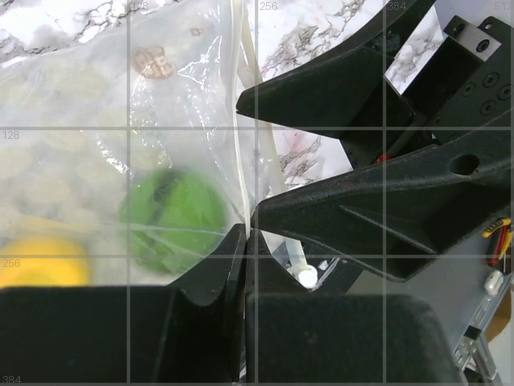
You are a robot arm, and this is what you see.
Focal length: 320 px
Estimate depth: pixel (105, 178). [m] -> Roughly 0.296 m
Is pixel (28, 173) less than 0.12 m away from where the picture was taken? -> Nope
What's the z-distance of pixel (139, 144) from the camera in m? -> Roughly 0.311 m
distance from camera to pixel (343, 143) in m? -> Roughly 0.214 m
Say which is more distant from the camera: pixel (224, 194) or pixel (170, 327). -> Pixel (224, 194)
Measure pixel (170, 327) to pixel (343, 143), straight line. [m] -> Roughly 0.196 m
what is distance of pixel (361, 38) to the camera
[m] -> Roughly 0.176 m
